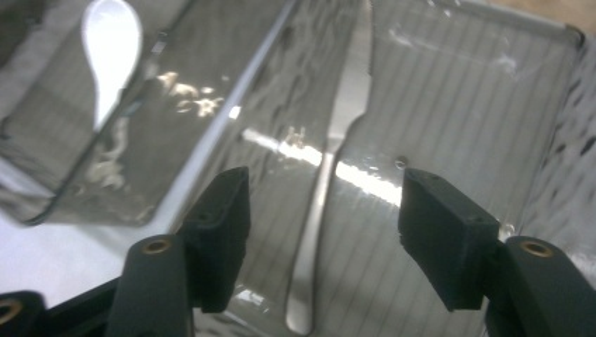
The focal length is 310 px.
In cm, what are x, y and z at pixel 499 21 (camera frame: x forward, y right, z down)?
(20.4, 13.6, -9.9)

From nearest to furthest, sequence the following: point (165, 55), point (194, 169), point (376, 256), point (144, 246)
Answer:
point (144, 246) < point (165, 55) < point (376, 256) < point (194, 169)

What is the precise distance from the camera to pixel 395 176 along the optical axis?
7.46 inches

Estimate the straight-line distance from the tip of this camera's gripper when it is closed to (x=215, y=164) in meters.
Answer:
0.05

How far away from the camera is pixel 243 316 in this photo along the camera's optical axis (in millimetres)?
181

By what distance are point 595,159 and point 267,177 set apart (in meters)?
0.17

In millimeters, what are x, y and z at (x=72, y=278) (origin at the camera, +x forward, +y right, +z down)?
(201, -149, 73)

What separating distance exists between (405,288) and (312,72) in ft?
0.47

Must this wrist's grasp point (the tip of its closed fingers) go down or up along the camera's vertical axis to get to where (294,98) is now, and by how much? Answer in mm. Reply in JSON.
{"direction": "up", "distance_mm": 49}

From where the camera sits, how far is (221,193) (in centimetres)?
8.3

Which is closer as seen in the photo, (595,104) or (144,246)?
(144,246)

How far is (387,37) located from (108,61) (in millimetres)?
197

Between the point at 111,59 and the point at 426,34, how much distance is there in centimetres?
22.1

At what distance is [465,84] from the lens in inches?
7.76

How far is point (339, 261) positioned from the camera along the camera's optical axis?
182 mm

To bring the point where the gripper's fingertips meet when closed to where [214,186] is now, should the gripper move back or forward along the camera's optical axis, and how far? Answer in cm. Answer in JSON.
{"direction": "back", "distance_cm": 2.5}

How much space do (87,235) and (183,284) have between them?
195 millimetres

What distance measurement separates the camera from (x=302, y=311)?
17.7 centimetres

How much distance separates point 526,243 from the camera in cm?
6.5

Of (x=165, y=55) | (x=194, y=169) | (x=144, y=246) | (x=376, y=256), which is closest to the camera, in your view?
(x=144, y=246)

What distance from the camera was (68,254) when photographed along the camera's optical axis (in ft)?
0.67

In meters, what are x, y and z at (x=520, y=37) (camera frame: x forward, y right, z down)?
(0.200, 0.147, -0.087)

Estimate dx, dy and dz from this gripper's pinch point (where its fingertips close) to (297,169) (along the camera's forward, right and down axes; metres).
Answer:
(0.084, -0.009, -0.006)

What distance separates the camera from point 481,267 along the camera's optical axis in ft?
0.23

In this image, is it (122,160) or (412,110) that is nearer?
(122,160)

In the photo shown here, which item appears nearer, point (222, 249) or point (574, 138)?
point (222, 249)
